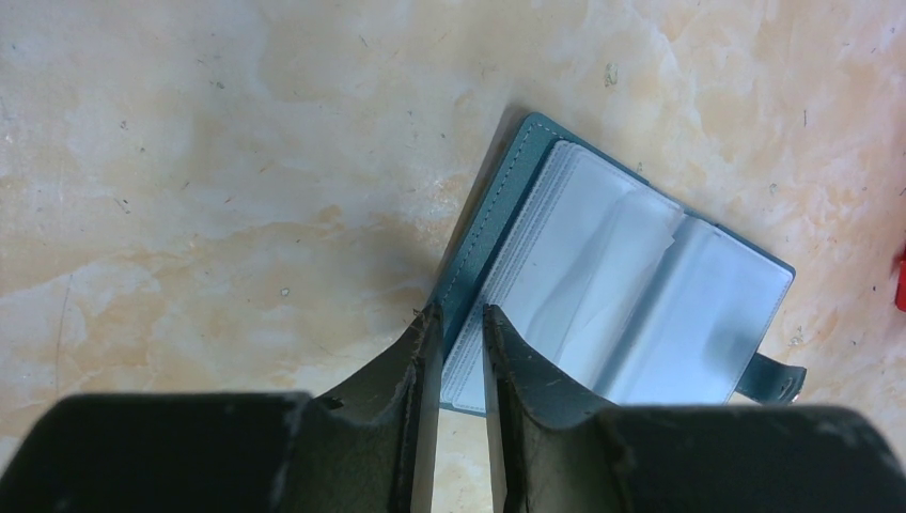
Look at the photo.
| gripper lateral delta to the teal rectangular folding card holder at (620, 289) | right: 6 centimetres |
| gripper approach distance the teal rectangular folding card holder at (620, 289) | 2 centimetres |
